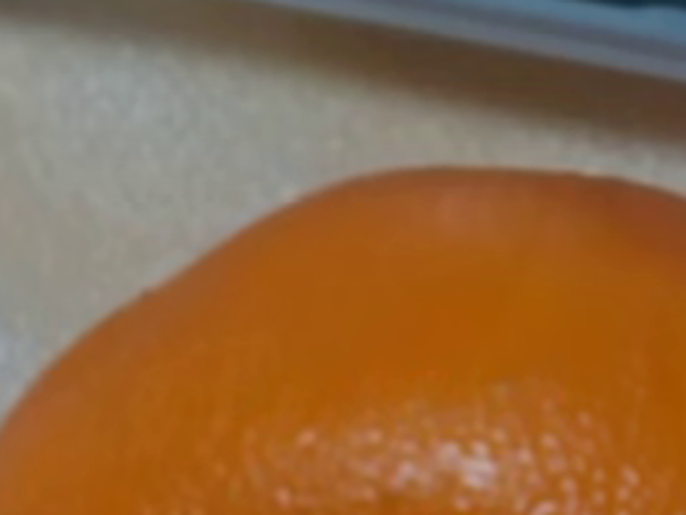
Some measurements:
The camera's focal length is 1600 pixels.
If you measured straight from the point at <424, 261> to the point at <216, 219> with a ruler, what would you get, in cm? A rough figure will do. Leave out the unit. 6
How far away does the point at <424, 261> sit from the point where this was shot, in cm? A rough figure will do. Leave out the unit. 9
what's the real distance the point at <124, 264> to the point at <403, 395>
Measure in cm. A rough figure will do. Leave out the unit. 7
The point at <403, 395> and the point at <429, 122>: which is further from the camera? point at <429, 122>
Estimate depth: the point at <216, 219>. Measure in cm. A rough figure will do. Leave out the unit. 14
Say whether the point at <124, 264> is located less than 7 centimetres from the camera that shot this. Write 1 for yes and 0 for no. 0
